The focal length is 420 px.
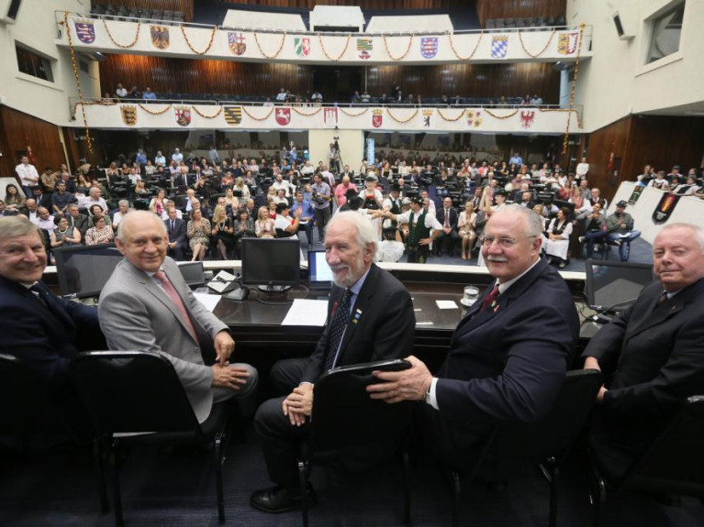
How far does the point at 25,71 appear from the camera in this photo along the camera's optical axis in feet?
41.1

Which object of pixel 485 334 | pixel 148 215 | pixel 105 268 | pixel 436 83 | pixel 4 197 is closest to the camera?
pixel 485 334

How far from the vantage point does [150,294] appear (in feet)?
6.37

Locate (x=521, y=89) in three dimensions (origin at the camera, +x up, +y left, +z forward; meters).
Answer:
(8.16, -7.95, 19.24)

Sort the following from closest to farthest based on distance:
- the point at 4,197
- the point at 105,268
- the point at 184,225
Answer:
1. the point at 105,268
2. the point at 184,225
3. the point at 4,197

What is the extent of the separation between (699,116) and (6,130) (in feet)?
63.6

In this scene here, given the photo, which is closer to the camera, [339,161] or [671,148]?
[671,148]

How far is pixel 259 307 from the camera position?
111 inches

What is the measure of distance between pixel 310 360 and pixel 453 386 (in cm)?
92

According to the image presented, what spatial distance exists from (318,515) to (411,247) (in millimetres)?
4477

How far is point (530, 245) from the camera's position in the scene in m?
1.59

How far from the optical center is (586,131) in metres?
14.8

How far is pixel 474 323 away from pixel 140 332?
145 centimetres

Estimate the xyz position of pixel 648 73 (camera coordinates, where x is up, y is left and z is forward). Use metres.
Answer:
(5.10, -7.96, 10.94)

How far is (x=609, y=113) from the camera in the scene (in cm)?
1302

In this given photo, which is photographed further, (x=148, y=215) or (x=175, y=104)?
(x=175, y=104)

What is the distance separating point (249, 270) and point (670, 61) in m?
11.9

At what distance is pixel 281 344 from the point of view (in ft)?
8.39

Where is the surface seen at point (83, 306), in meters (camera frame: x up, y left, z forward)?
(-0.24, 1.47, 2.33)

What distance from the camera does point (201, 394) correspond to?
6.49 feet

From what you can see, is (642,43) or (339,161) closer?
(642,43)

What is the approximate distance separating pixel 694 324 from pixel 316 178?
29.5 ft

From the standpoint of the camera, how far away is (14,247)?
1.85 m
